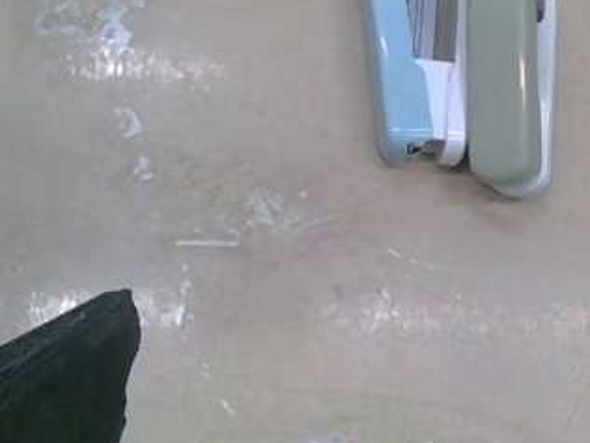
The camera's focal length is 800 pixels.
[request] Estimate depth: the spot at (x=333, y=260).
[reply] Around 0.361 m.
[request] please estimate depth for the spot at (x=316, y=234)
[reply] It's about 0.363 m away.
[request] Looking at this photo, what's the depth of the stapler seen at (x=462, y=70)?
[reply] About 0.348 m.
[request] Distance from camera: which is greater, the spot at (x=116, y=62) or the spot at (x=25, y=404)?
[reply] The farther one is the spot at (x=116, y=62).
